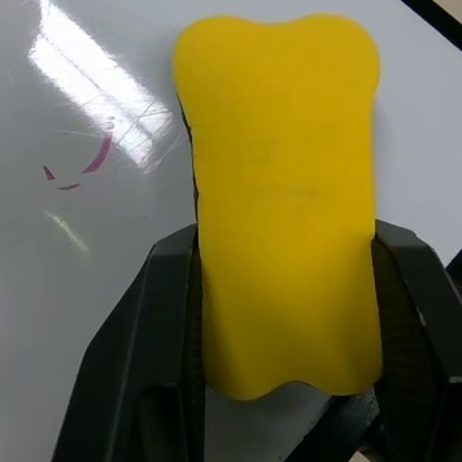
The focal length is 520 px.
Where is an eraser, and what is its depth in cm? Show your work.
Position in the image: (280, 261)
Endpoints: (274, 23), (293, 380)
Span in the image = sqrt((293 - 274)**2 + (380 - 23)**2) = 358 px
True span ~ 6.5 cm
Distance from the camera = focal length * true span / span in the image = 520 * 6.5 / 358 = 9.4 cm
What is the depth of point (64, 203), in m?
0.111
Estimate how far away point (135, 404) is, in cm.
6.0
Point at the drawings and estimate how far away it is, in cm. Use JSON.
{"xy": [104, 149], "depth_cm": 11.4}
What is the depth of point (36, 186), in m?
0.112
